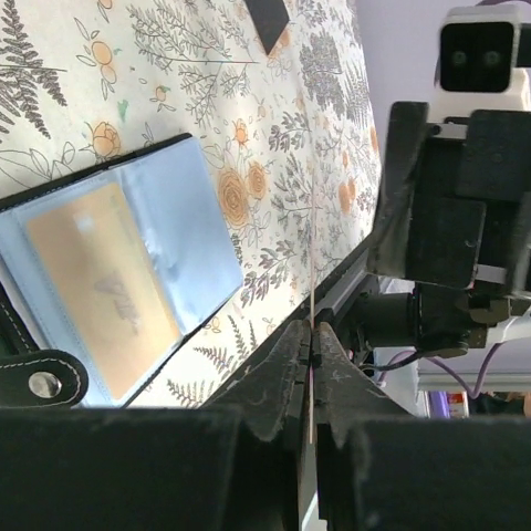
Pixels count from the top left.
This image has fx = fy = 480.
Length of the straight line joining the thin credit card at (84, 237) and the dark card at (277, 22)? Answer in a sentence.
Measured point to point, the thin credit card at (84, 237) and the dark card at (277, 22) are 32.2 cm apart.

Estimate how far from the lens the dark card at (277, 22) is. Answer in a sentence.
In camera coordinates, the dark card at (277, 22) has a depth of 43.4 cm.

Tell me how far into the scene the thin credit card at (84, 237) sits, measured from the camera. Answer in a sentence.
In this image, the depth of the thin credit card at (84, 237) is roughly 20.1 cm.

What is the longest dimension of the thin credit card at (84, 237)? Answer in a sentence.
The object referred to as the thin credit card at (84, 237) is roughly 8.6 cm long.

